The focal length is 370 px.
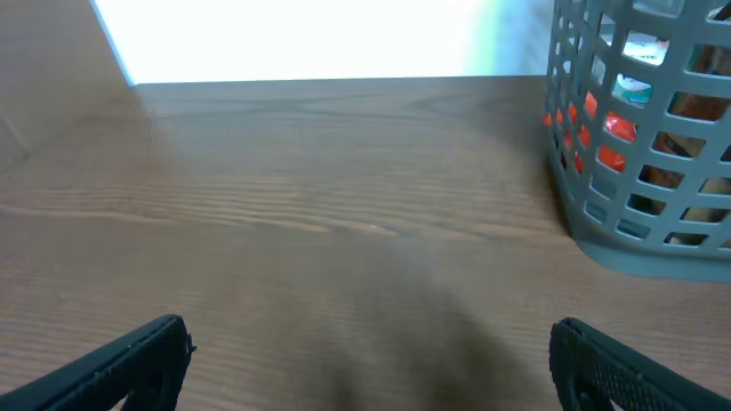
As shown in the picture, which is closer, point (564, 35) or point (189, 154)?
point (564, 35)

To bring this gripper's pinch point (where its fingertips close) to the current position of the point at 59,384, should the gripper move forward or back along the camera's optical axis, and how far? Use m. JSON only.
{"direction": "back", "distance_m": 0.034}

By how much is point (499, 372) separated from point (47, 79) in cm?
68.6

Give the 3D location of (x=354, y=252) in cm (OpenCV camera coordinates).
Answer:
(-1.1, 4.0, 31.8)

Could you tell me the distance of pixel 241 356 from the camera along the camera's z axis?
0.254 metres

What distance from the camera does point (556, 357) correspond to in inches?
3.59

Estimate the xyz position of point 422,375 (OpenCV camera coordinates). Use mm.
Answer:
(34, 107, 235)

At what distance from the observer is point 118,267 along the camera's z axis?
329 mm

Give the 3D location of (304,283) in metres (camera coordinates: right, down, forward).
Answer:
(-0.051, 0.062, 0.298)

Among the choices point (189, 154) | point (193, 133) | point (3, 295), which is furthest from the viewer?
point (193, 133)

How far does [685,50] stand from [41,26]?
72.5cm

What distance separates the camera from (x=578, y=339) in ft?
0.265

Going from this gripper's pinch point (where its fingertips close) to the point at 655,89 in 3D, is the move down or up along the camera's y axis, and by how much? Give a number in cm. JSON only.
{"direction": "up", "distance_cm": 9.3}

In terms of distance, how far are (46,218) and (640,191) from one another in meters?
0.538

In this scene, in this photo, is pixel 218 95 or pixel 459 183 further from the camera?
pixel 218 95

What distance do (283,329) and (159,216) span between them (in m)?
0.207

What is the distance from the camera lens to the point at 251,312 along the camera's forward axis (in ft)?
0.921

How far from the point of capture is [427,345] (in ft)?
0.817

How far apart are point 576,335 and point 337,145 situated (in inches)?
15.55

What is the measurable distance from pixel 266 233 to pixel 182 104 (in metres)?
0.371

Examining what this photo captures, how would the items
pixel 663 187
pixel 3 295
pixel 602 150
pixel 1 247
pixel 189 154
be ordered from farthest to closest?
pixel 189 154 > pixel 1 247 > pixel 3 295 > pixel 602 150 > pixel 663 187

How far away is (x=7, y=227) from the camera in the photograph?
0.387 meters

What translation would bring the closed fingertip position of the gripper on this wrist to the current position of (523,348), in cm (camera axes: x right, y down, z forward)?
(10.3, 5.9, 14.6)

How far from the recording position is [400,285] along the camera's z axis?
0.288 metres

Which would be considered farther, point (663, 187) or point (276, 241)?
point (276, 241)

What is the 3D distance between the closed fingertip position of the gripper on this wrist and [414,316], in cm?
18.1

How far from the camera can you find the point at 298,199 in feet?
1.252
